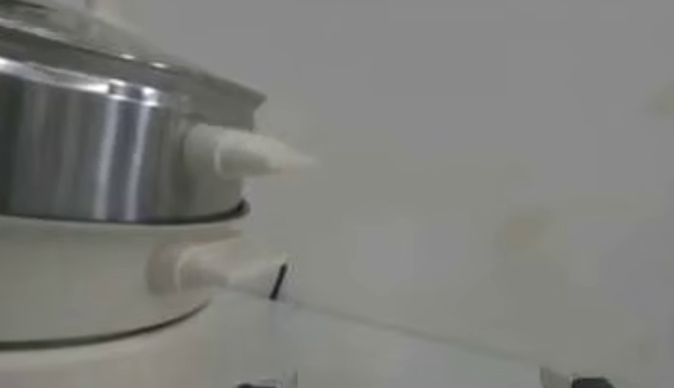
The distance between the lens and the point at (448, 199) is six hundred eighty-seven millimetres.
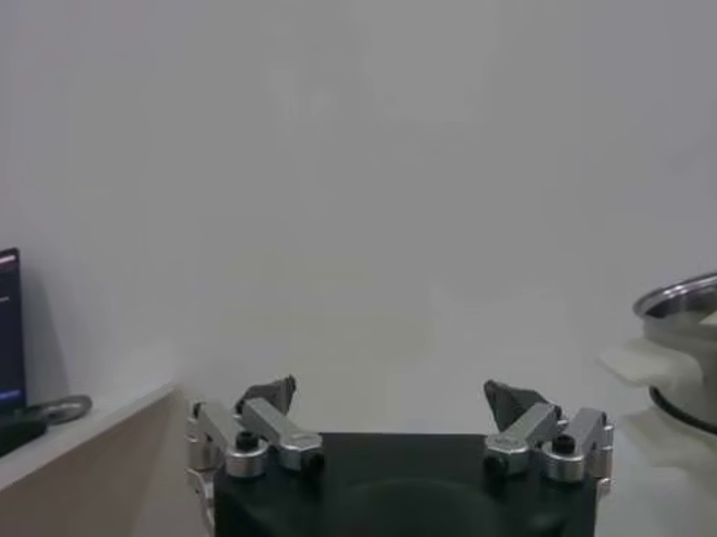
The distance between the lens and the point at (519, 172) is six hundred forty-seven millimetres.
